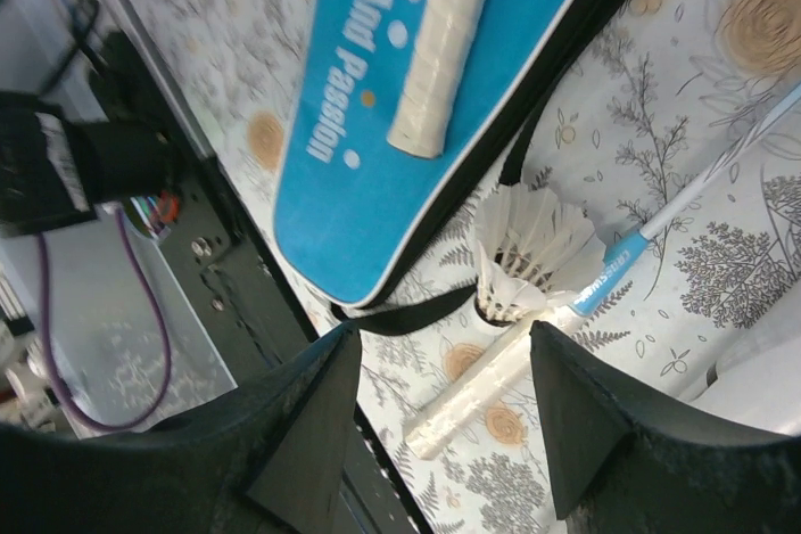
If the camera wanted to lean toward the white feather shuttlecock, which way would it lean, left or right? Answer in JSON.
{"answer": "right"}
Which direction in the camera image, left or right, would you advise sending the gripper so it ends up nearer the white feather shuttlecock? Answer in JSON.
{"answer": "right"}
